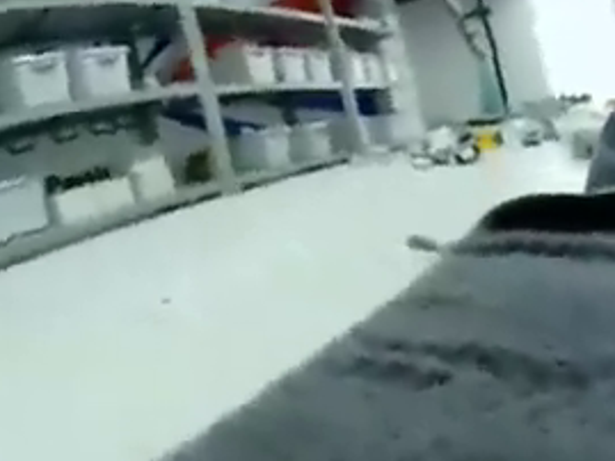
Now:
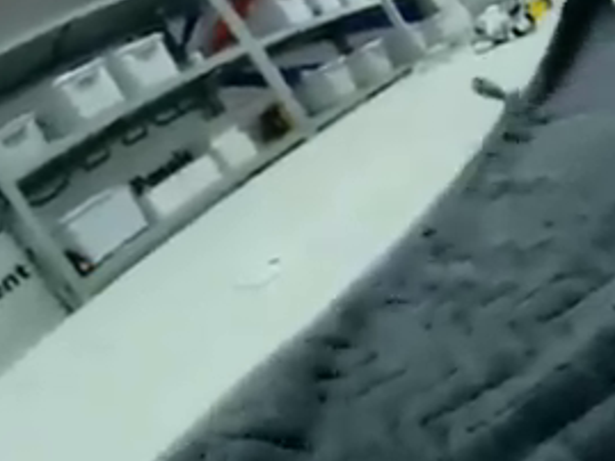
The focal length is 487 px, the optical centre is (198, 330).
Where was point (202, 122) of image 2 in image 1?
[132, 144]
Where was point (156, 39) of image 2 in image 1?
[121, 52]
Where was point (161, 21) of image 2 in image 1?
[132, 36]
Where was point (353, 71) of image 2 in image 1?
[291, 144]
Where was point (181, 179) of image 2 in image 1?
[94, 191]
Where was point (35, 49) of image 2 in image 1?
[10, 21]
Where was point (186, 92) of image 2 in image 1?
[128, 111]
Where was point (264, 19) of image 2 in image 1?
[227, 67]
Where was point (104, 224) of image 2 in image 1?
[7, 210]
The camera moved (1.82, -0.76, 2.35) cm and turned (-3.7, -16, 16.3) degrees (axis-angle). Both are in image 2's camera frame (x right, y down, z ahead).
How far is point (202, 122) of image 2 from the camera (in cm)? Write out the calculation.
Same point in image 1: (132, 144)
Lens distortion: too large to triangulate
Estimated depth: about 282.5 cm
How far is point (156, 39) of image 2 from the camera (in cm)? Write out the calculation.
Same point in image 1: (121, 52)
Lens distortion: too large to triangulate
Estimated depth: about 202.1 cm
